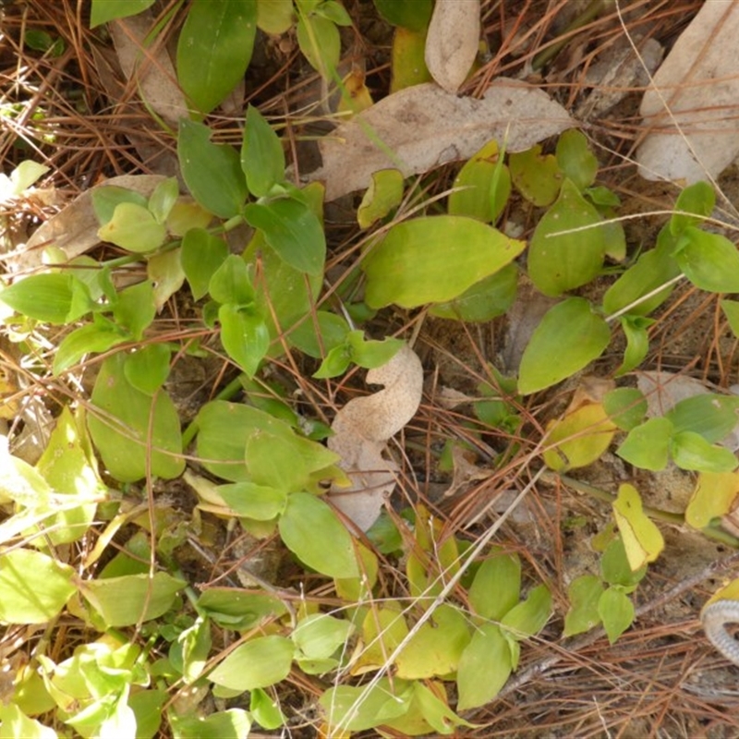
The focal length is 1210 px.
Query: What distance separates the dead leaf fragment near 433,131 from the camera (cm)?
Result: I'd say 39 cm.
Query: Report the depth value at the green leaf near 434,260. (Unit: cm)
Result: It's about 38 cm away.
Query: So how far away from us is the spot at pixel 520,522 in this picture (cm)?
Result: Estimated at 43 cm.
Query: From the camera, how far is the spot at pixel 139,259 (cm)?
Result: The depth is 40 cm.
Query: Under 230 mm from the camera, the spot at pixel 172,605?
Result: No.
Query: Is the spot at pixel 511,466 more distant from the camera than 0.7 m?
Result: No.
